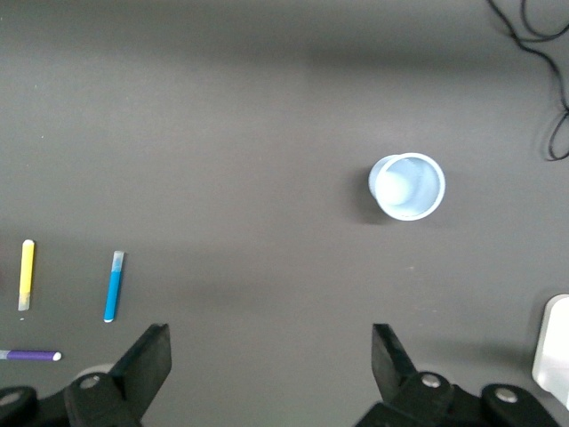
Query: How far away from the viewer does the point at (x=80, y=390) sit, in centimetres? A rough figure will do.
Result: Approx. 10 cm
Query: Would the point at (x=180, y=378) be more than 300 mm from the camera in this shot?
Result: Yes
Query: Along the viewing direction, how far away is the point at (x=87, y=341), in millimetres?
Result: Approx. 630 mm
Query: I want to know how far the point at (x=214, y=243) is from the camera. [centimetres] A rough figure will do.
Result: Approx. 59 cm
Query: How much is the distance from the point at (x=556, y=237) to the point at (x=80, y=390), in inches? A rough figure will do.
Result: Approx. 26 in
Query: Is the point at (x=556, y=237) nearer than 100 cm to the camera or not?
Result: Yes
